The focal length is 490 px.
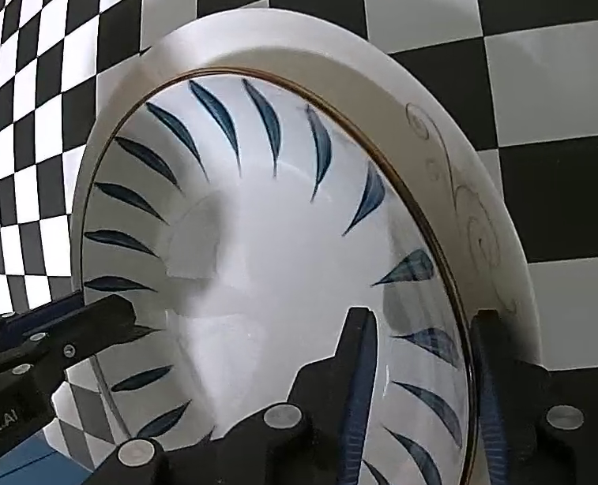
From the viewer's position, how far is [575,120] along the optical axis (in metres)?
0.13

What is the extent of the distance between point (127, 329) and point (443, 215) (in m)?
0.15

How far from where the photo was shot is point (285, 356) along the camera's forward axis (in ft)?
0.53

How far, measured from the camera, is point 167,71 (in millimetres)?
145

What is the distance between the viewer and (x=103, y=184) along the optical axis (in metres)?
0.18

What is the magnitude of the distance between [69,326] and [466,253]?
150 mm

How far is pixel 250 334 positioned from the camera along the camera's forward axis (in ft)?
0.56

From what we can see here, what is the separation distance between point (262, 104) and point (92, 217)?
0.321ft

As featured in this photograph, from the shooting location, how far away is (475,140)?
0.15m

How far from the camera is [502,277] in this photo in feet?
0.32

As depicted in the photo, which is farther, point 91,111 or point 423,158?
point 91,111

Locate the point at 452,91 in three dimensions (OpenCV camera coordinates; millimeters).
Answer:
(49, -49, 148)

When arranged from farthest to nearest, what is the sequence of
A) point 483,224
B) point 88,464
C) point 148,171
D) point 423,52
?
point 88,464, point 148,171, point 423,52, point 483,224

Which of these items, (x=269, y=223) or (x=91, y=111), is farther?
(x=91, y=111)

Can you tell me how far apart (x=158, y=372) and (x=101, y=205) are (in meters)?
0.08

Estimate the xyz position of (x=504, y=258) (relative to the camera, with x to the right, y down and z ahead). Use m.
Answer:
(0.043, 0.004, 0.096)

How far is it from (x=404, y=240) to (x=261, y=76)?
0.183 ft

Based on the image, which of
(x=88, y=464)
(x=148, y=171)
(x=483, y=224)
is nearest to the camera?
(x=483, y=224)

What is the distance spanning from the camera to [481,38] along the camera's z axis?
0.14 m

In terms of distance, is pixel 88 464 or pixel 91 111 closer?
pixel 91 111

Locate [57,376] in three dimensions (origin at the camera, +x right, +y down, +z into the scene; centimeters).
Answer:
(-8.8, 4.7, 15.3)

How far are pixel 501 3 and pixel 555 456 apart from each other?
135mm

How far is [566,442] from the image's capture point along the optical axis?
0.06 metres
